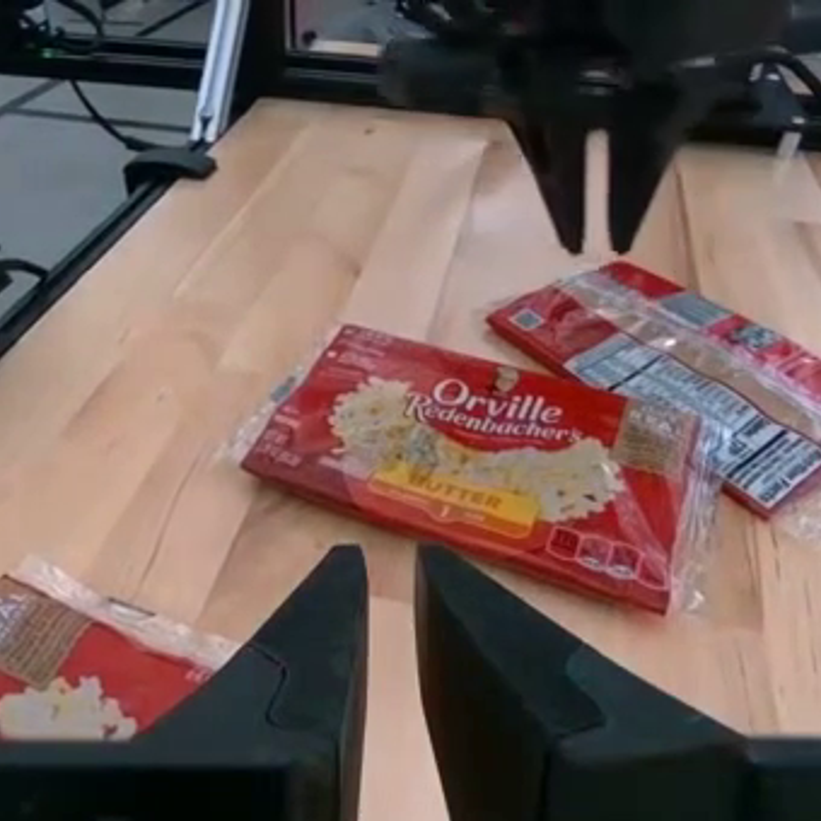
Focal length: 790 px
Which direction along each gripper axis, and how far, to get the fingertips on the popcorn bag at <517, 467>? 0.065 m to the right, 0.062 m down, 0.187 m forward
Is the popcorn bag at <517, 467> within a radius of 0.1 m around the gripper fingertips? no
